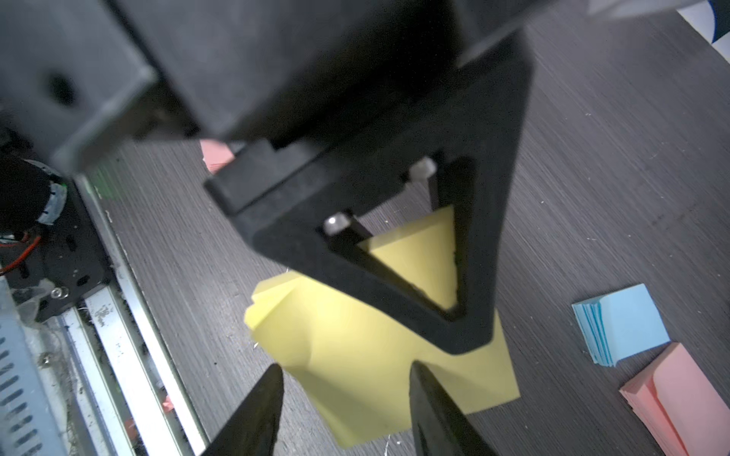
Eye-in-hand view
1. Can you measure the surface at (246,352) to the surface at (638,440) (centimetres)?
34.9 centimetres.
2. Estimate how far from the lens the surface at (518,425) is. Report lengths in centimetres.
22.0 centimetres.
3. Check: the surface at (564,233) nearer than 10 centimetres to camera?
Nope.
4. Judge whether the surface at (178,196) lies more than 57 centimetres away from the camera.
Nope.
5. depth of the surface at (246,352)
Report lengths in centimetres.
22.4 centimetres.
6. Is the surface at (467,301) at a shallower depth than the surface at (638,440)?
Yep.
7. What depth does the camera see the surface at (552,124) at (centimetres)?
28.7 centimetres.
